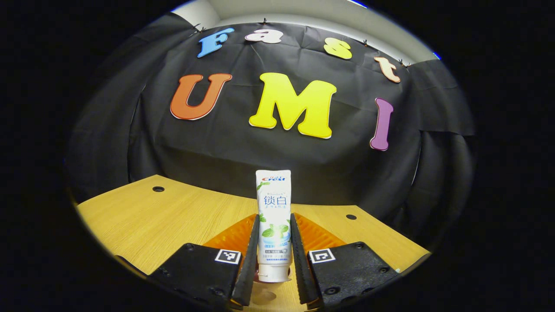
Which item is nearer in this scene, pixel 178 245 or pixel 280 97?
pixel 178 245

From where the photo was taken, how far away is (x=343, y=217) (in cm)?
46.7

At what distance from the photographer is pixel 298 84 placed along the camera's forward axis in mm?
542

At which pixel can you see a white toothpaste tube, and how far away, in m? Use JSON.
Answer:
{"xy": [273, 220], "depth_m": 0.116}

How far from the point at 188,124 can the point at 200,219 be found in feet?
1.482

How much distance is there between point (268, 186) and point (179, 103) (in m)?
0.670

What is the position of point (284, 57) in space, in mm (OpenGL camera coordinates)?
(41, 573, -513)

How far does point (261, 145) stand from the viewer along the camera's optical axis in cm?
55.2

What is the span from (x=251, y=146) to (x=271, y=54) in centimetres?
54.6

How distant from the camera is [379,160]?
576mm

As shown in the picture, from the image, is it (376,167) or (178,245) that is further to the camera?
(376,167)

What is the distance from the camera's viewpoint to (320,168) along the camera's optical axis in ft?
1.883

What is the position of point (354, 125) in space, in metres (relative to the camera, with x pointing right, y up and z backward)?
(0.380, 0.183, -0.577)

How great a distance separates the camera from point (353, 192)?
0.598m

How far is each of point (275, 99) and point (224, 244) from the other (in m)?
0.589

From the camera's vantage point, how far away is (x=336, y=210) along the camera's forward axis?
527 mm

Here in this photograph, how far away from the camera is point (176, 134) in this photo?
50.0cm

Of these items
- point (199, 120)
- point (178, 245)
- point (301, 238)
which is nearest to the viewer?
point (301, 238)
